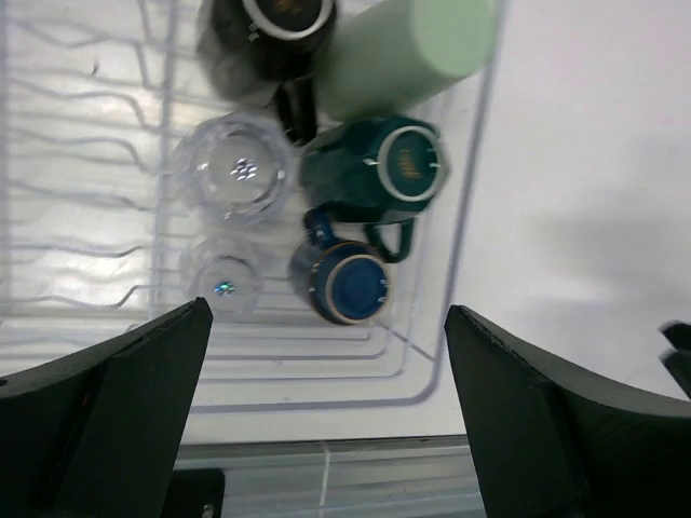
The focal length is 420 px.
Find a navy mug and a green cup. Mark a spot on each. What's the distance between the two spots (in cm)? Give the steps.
Navy mug: pixel (339, 275), depth ≈ 29.1 cm
Green cup: pixel (375, 172), depth ≈ 25.7 cm
Offset in the image plane ≈ 6.8 cm
Depth offset = 29.1 - 25.7 = 3.4 cm
Straight-line distance = sqrt(offset in the image plane^2 + depth offset^2) = sqrt(6.8^2 + 3.4^2) = 7.6 cm
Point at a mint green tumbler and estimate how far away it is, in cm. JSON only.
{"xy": [402, 51], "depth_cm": 24.9}
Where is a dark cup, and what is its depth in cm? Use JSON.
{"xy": [257, 45], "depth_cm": 22.9}
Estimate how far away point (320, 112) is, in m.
0.36
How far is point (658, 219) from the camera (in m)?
0.52
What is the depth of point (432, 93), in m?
0.27
